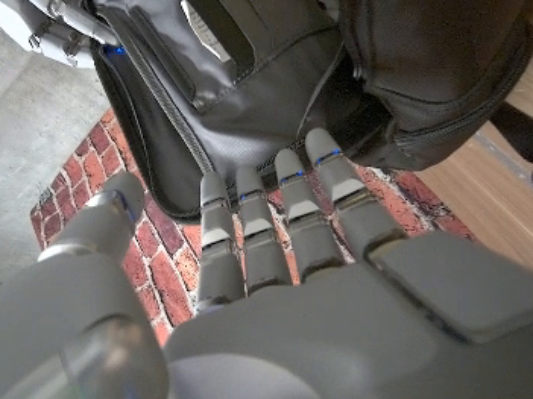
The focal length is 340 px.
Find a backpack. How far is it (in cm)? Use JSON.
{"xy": [363, 67], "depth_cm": 16.9}
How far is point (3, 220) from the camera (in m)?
1.36
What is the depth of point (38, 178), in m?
1.30
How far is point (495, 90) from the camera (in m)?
0.20
